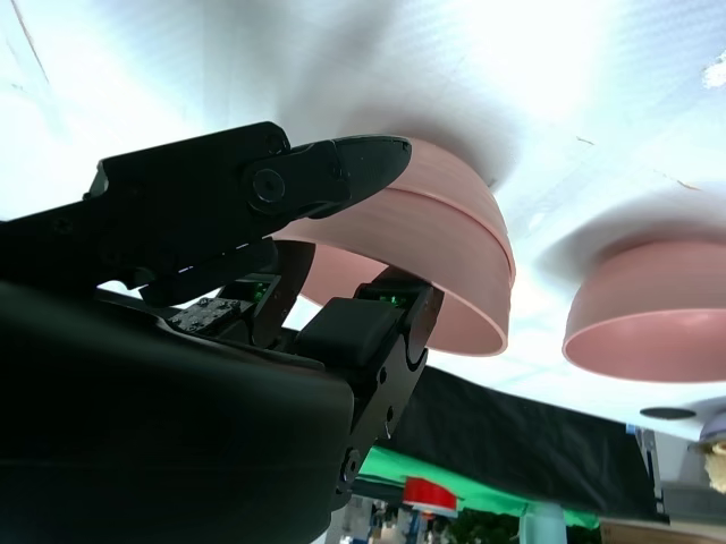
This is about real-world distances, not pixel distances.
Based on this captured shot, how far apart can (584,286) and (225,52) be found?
0.770ft

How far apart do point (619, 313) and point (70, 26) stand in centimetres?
29.2

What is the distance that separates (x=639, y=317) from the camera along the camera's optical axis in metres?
0.30

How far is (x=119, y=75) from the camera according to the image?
215mm

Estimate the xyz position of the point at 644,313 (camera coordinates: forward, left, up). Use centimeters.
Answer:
(21.9, -13.8, -1.9)

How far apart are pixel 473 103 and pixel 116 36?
0.16 m

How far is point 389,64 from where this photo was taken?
0.628 ft

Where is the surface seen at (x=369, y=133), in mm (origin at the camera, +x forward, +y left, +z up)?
(229, -2, 73)

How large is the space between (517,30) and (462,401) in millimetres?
699

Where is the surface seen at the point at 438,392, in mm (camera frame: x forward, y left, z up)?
(777, -125, -203)

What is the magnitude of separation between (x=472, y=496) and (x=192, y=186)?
2.905ft

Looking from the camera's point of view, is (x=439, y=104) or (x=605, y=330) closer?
(x=439, y=104)

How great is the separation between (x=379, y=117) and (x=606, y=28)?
10.0 centimetres

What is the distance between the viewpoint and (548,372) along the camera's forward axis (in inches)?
20.18

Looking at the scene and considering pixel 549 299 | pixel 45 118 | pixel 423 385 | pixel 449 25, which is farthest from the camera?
pixel 423 385

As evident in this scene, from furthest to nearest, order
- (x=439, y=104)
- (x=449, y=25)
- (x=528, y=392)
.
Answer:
(x=528, y=392) > (x=439, y=104) > (x=449, y=25)

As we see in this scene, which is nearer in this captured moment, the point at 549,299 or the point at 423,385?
the point at 549,299

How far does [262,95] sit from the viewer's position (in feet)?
0.70

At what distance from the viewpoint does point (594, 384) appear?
52.7cm

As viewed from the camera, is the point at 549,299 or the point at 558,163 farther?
the point at 549,299

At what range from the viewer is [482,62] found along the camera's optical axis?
184mm

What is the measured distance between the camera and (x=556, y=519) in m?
0.78

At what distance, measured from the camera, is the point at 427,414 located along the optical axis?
2.487ft
